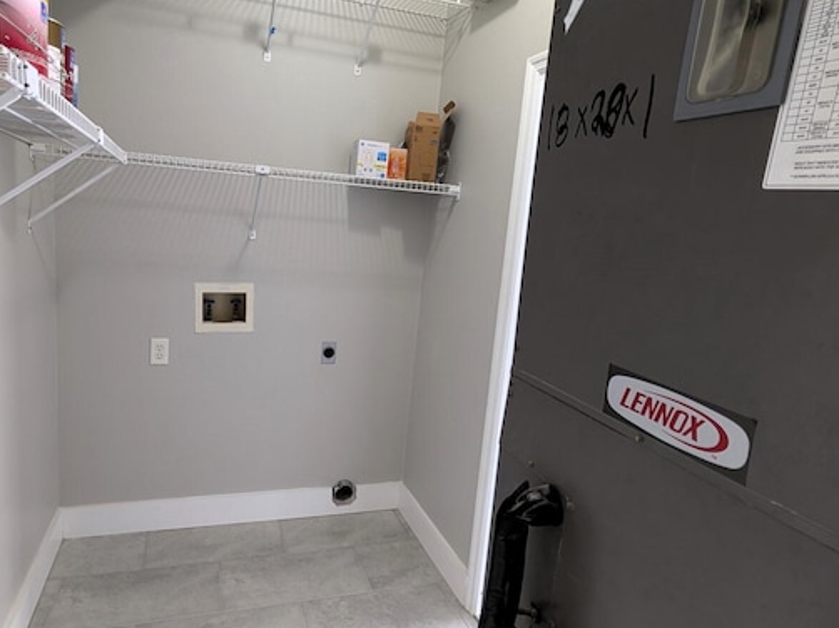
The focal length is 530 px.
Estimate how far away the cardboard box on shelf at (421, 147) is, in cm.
228.3
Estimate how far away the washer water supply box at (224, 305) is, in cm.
238.9
